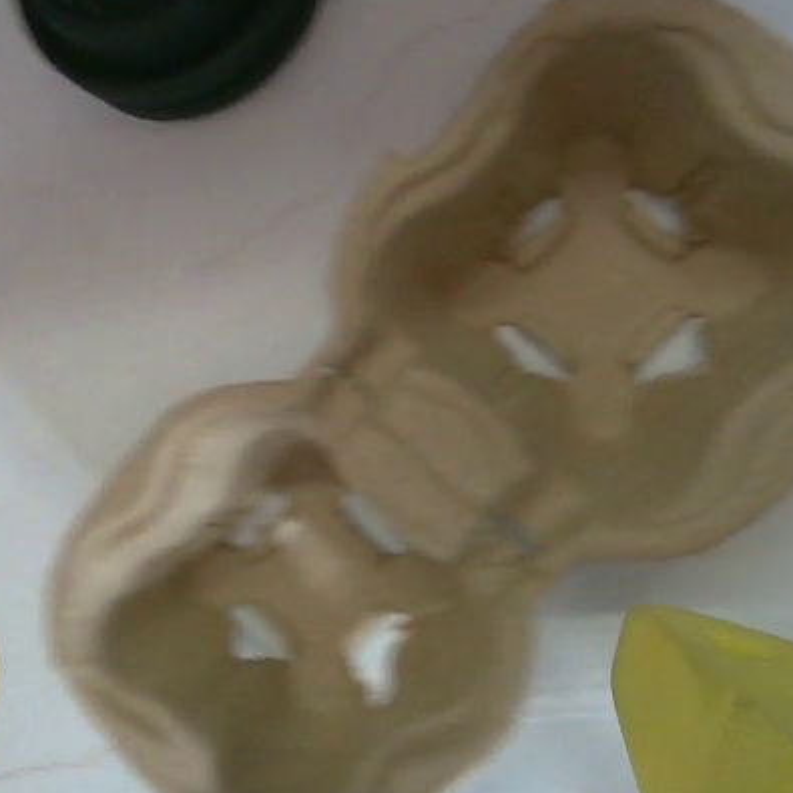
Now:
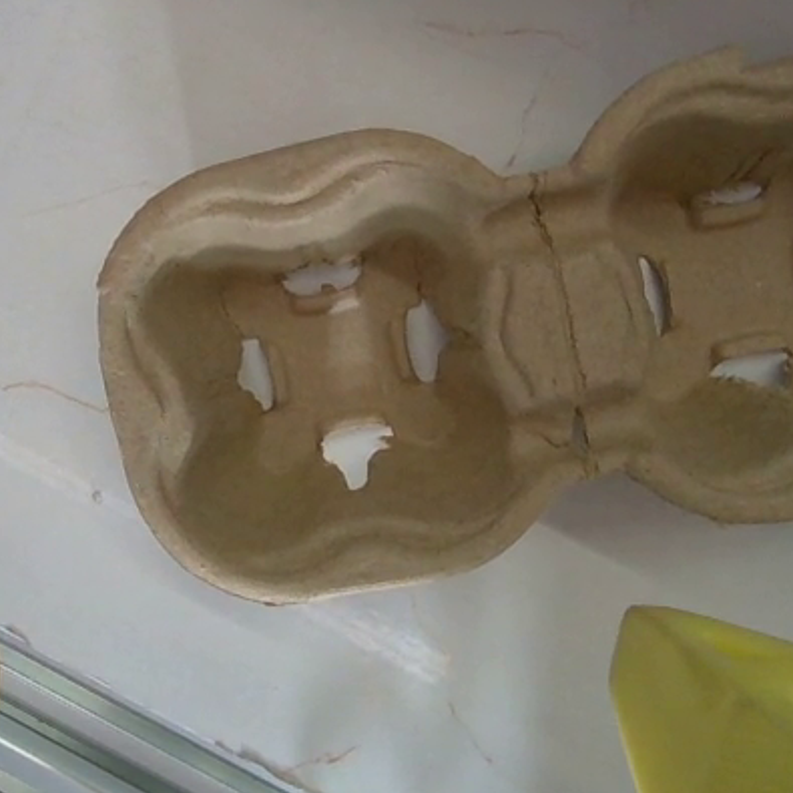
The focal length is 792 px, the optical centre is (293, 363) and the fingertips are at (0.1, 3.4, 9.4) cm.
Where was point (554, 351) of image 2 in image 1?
[429, 495]
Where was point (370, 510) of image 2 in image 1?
[391, 727]
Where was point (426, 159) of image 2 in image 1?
[224, 407]
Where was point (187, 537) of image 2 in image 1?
out of view
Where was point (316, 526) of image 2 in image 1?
[352, 772]
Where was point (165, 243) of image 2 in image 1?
[87, 599]
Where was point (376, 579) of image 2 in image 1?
out of view
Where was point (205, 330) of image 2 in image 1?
[182, 633]
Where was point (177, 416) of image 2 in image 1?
[181, 739]
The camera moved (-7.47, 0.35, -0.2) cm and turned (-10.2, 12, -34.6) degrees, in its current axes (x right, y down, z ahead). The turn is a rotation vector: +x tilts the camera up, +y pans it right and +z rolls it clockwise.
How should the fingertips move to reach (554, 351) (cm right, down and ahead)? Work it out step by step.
Match in image 1: (429, 495)
Lens distortion: small
Without the rotation = (429, 495) rotated by (10.2, -12, 34.6) degrees = (215, 364)
Shift in x = 215 - 554 = -339 px
Pixels from centre = 215 - 293 = -78 px
Depth = (focal length · move right - pixels from centre · move ahead) / shift = (792 · (-7.47) - (-78) · (-0.2)) / (-339) = (-5916.24 - 15.6) / (-339) = -5931.84 / (-339) = 17.5 cm
Right of the camera = (x - centre x) · depth / focal length = (554 - 293) · 17.5 / 792 = 5.8 cm
Down from the camera = (y - centre y) · depth / focal length = (351 - 363) · 17.5 / 792 = -0.3 cm
Offset = (right, down, depth) - fingertips = (5.8, -0.3, 17.5) - (0.1, 3.4, 9.4) = (5.7, -3.7, 8.1) cm
Between the fingers? no
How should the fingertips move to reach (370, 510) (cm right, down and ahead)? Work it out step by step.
Match in image 1: (391, 727)
Lens distortion: small
Without the rotation = (391, 727) rotated by (10.2, -12, 34.6) degrees = (58, 525)
Shift in x = 58 - 370 = -312 px
Pixels from centre = 58 - 293 = -235 px
Depth = (focal length · move right - pixels from centre · move ahead) / shift = (792 · (-7.47) - (-235) · (-0.2)) / (-312) = (-5916.24 - 47) / (-312) = -5963.24 / (-312) = 19.1 cm
Right of the camera = (x - centre x) · depth / focal length = (370 - 293) · 19.1 / 792 = 1.9 cm
Down from the camera = (y - centre y) · depth / focal length = (510 - 363) · 19.1 / 792 = 3.5 cm
Offset = (right, down, depth) - fingertips = (1.9, 3.5, 19.1) - (0.1, 3.4, 9.4) = (1.8, 0.1, 9.7) cm
Between the fingers? no
